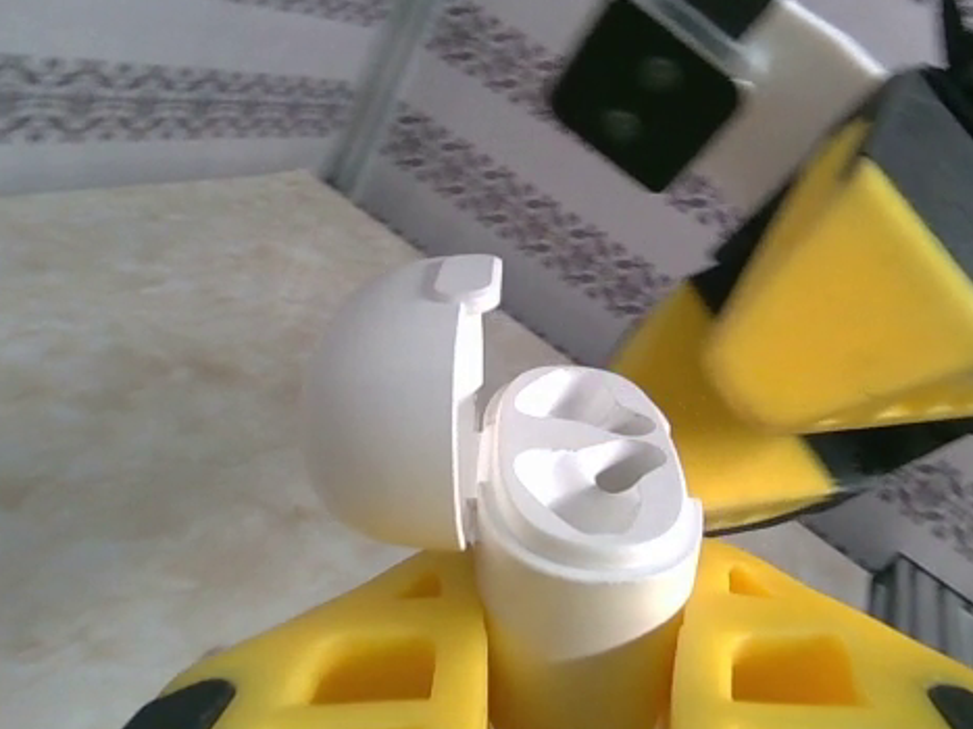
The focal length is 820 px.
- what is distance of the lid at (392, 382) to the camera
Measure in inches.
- 2.7 inches
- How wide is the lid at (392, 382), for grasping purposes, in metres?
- 0.015 metres
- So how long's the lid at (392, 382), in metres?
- 0.026 metres
